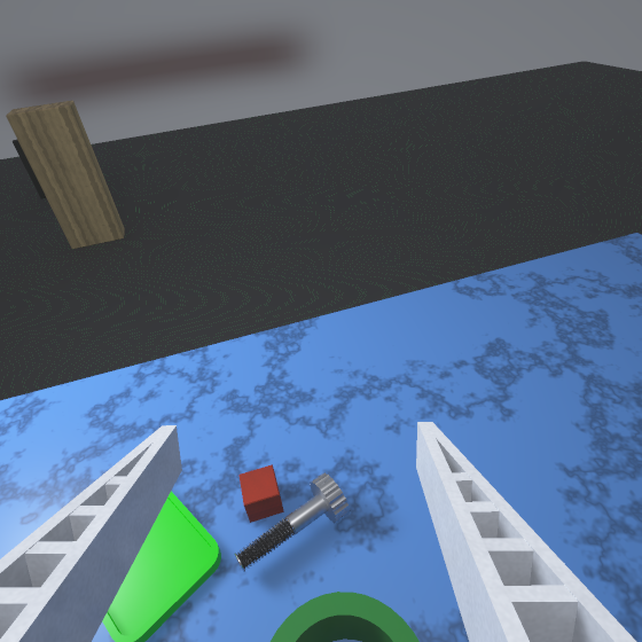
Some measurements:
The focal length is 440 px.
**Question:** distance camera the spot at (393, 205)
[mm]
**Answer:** 2489 millimeters

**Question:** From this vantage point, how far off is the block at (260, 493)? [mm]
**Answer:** 365 millimeters

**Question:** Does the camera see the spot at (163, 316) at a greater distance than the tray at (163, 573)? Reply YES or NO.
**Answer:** YES

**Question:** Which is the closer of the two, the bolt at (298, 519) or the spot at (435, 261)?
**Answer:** the bolt at (298, 519)

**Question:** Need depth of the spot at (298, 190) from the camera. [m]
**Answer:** 2.765 meters

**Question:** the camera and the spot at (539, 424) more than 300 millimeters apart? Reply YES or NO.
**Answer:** YES

